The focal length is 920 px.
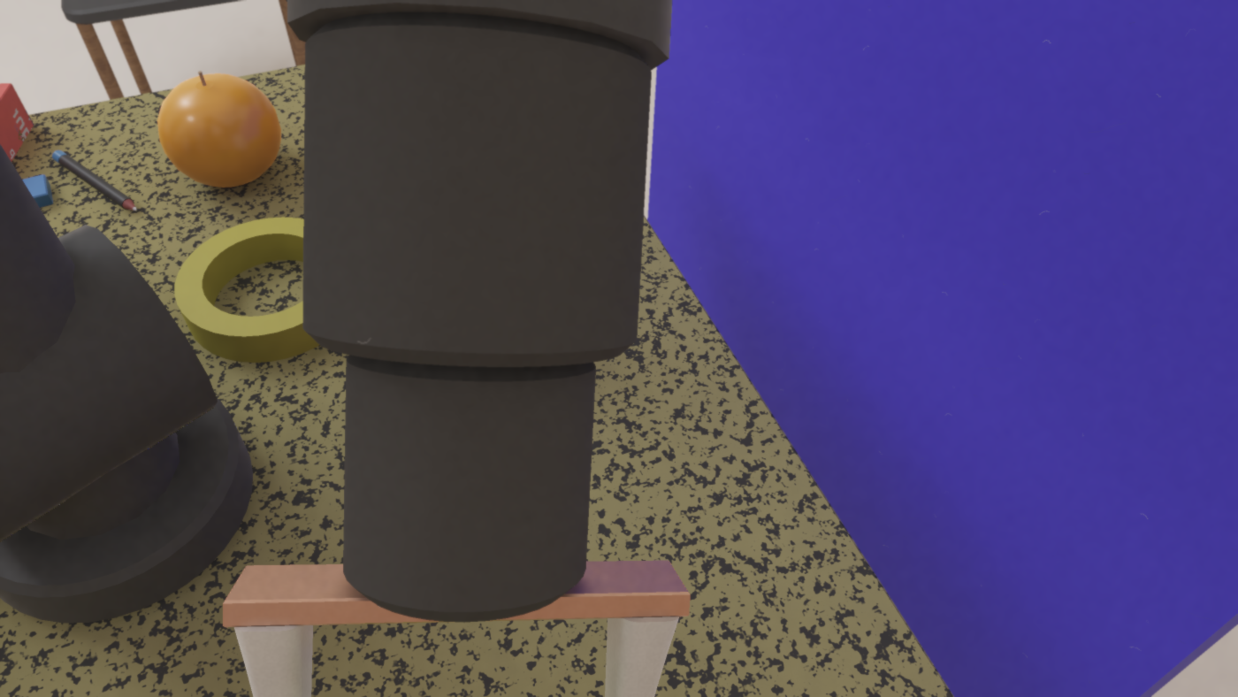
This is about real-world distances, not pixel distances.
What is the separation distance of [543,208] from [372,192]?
3.1cm

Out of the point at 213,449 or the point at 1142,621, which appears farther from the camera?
the point at 1142,621

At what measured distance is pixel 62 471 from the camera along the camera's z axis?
38.9cm

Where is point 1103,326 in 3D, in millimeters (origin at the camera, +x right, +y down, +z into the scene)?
(252, -11, 477)

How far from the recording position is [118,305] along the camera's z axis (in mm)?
391

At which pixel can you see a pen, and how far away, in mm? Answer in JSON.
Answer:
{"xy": [94, 180], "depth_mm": 663}

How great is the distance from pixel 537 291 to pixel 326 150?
0.159ft

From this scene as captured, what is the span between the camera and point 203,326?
549mm

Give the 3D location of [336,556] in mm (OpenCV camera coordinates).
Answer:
(-147, 108, 477)

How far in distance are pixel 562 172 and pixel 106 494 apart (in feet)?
1.182

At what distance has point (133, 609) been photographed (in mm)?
449

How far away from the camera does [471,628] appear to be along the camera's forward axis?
0.453 m

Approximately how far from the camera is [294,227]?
2.003ft

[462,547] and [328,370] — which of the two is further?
[328,370]

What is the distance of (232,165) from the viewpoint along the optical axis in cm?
63.6

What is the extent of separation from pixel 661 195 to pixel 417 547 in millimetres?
875

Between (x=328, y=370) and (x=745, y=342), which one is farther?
(x=745, y=342)

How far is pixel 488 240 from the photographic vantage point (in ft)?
0.548
